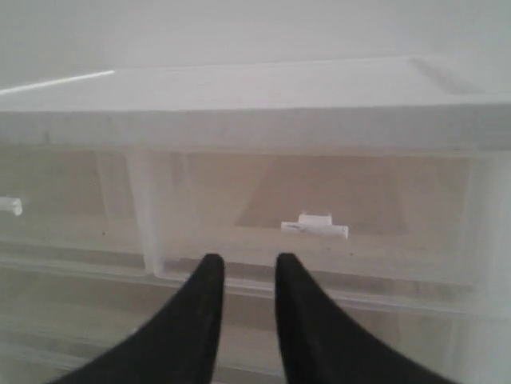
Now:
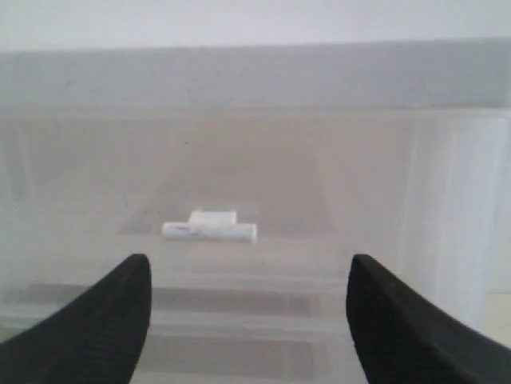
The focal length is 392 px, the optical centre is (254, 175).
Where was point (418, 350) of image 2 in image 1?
on the gripper
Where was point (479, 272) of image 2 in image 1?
out of view
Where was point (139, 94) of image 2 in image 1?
[267, 138]
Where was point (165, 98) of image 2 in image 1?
[284, 140]
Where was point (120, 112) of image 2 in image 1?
[253, 149]
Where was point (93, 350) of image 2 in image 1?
on the gripper
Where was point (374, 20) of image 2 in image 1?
[452, 34]
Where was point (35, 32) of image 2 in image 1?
[151, 54]
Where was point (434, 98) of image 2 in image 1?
[483, 144]
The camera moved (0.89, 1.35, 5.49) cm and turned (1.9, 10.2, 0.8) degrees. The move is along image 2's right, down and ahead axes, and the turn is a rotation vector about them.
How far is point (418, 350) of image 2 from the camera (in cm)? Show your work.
In image 1: it moves with the camera, so can't triangulate
Estimated depth ≈ 7.4 cm
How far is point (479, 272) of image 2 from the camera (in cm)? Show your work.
In image 1: out of view, so can't triangulate
Estimated depth ≈ 39.6 cm
